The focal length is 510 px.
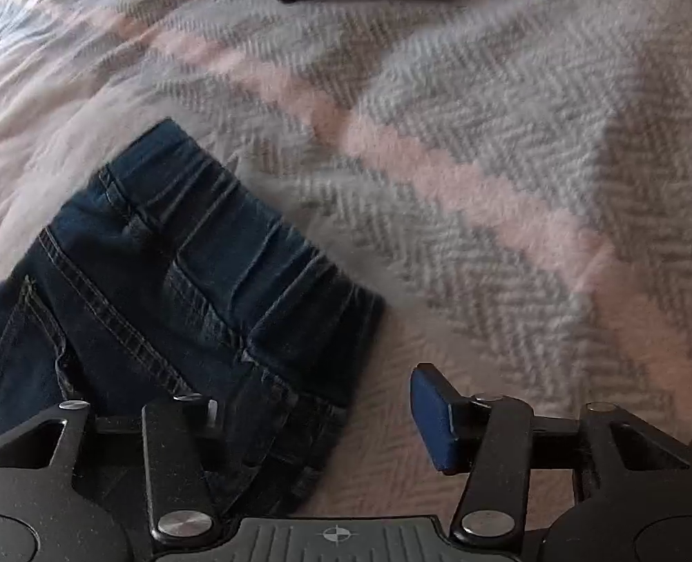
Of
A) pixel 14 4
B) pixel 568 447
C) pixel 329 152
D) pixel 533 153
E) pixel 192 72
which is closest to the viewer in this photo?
pixel 568 447

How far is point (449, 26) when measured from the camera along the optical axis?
268mm

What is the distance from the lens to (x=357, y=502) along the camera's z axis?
0.18 m

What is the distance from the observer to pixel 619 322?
0.557ft

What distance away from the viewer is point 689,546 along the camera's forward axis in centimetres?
4.6

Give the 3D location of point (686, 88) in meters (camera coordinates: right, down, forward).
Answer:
(0.148, -0.080, 0.172)

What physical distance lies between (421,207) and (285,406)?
4.31 inches

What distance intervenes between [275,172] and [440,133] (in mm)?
97

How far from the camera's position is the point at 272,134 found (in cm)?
29.6

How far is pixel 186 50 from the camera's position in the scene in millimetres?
374

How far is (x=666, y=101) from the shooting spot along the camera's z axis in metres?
0.17

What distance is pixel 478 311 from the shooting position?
19.4 cm

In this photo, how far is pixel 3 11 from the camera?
0.73 meters

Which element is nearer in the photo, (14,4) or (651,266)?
(651,266)

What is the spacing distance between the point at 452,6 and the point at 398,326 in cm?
20.1

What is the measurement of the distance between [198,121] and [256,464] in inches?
9.23

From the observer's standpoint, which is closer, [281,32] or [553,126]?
[553,126]

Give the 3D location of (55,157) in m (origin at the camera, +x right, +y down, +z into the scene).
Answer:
(-0.257, -0.105, 0.387)

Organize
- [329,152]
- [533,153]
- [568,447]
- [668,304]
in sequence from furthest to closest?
[329,152]
[533,153]
[668,304]
[568,447]

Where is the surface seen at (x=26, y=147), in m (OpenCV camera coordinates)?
(-0.329, -0.132, 0.435)

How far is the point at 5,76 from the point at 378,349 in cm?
66.1

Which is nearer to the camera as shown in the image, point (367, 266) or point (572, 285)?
point (572, 285)

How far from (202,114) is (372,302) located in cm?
20.1
